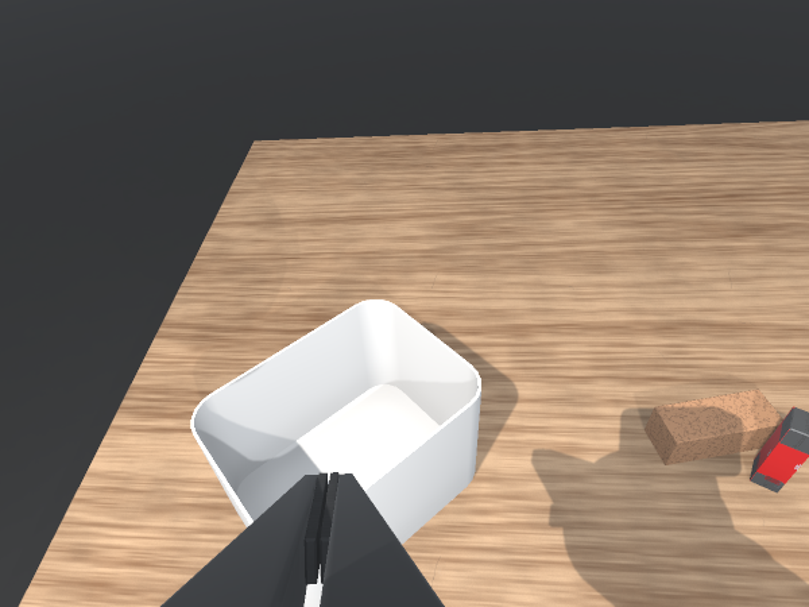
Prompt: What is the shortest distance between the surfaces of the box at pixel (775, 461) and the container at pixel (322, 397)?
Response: Approx. 219 mm.

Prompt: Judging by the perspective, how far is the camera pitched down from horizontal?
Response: Approx. 45 degrees.

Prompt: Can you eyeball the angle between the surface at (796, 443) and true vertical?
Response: Approx. 0 degrees.

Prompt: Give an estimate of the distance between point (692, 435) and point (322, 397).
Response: Approx. 307 mm.

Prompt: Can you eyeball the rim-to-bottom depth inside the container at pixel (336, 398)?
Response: Approx. 116 mm.

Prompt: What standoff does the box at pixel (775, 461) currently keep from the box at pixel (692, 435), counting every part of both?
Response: Approx. 8 mm.

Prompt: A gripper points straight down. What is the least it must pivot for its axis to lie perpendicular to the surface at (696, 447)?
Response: Approx. 90 degrees.

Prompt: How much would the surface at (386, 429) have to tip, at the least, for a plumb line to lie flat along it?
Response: Approx. 90 degrees.

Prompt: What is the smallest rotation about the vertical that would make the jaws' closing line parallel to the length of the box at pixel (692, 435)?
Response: Approx. 6 degrees.

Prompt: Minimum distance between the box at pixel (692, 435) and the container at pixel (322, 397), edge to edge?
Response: Approx. 154 mm.

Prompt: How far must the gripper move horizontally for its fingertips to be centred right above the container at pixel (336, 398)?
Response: Approx. 163 mm.

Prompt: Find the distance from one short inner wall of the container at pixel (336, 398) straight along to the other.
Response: Approx. 180 mm.

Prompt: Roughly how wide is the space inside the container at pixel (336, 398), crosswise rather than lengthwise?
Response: Approx. 130 mm.

